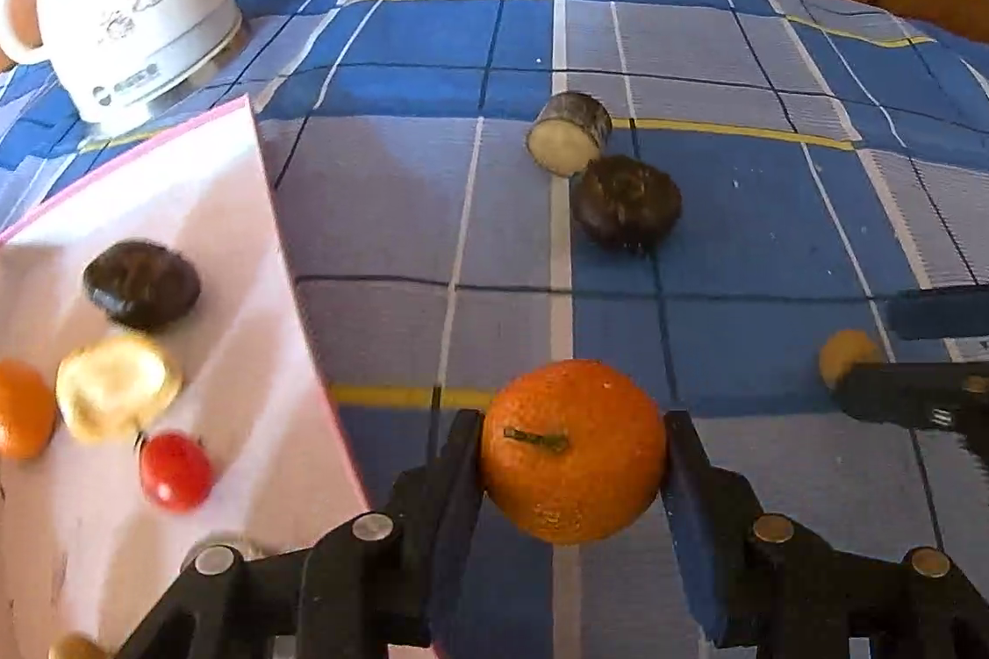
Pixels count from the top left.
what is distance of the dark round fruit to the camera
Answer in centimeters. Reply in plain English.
From where the picture was taken, the dark round fruit is about 20.3 centimetres away.

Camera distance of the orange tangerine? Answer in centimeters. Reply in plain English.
Measured from the camera, the orange tangerine is 9.5 centimetres away.

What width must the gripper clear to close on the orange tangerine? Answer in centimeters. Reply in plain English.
To grasp the orange tangerine, the gripper must open about 3.6 centimetres.

